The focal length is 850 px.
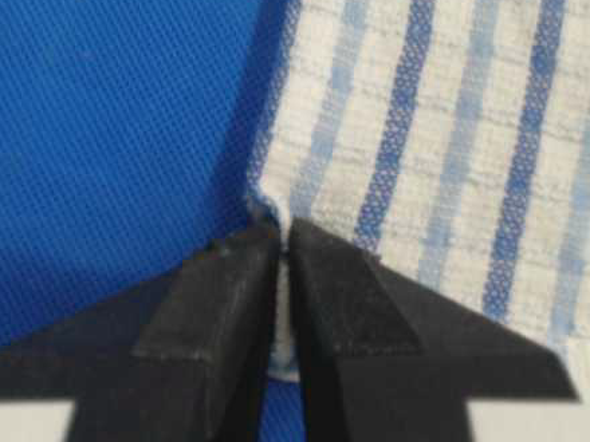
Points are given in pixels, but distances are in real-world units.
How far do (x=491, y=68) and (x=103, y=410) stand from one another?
12.5 centimetres

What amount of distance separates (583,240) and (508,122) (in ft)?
0.094

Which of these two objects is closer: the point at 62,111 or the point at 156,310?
the point at 156,310

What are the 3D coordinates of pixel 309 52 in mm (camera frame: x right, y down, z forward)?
(3, -33, 167)

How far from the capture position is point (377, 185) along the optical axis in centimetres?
16.8

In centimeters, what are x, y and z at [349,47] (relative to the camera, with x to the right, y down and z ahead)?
(1.1, -3.5, 17.0)

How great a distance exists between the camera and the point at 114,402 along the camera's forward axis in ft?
0.258

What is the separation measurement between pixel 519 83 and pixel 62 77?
0.093m

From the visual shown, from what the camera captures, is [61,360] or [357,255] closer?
[61,360]

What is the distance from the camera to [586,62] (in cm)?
18.1

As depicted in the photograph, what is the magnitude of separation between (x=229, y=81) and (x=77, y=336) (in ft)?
0.278

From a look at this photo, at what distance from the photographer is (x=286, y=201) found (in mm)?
160

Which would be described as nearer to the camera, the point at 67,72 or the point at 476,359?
the point at 476,359

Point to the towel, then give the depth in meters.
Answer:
[504, 111], 0.177 meters

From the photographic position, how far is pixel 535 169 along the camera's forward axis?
176mm

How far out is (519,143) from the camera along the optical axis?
176mm

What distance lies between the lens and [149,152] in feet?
0.544

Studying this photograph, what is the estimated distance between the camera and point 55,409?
0.076 meters
